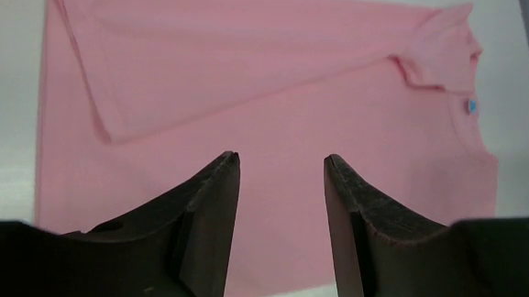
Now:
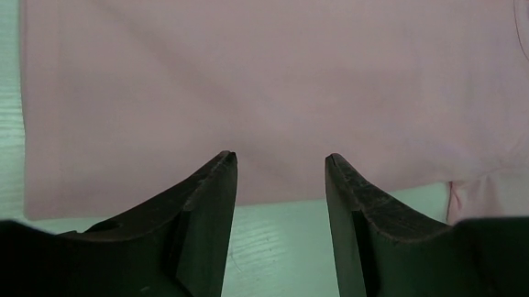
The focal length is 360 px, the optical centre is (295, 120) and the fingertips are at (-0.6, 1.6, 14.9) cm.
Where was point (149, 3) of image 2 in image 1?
[138, 149]
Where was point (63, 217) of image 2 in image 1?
out of view
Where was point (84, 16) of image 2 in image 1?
[86, 167]
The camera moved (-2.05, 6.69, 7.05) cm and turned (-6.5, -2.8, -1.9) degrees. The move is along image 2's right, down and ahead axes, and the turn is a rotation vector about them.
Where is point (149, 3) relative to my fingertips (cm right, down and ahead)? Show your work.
Match in image 1: (138, 149)
Lens distortion: small
Corrected for the turn = (138, 149) rotated by (6.5, 2.8, 1.9) degrees = (159, 103)
Disparity in y = 103 - 3 = 100 px
Pixels from centre = 103 - 120 = -17 px
Depth = (focal length · move down - pixels from centre · move ahead) / disparity = (360 · 6.69 - (-17) · 7.05) / 100 = (2408.4 - (-119.85)) / 100 = 2528.25 / 100 = 25.3 cm
Right of the camera ≈ -10.4 cm
Down from the camera ≈ -8.3 cm
Offset = (right, down, depth) - fingertips = (-10.4, -8.3, 25.3) - (-0.6, 1.6, 14.9) = (-9.8, -9.9, 10.4) cm
Between the fingers? no
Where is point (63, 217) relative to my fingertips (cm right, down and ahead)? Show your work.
Match in image 1: out of view, so can't triangulate
Estimated depth ≈ 21.6 cm
Right of the camera ≈ -14.2 cm
Down from the camera ≈ 5.9 cm
Offset = (right, down, depth) - fingertips = (-14.2, 5.9, 21.6) - (-0.6, 1.6, 14.9) = (-13.6, 4.3, 6.7) cm
Between the fingers? no
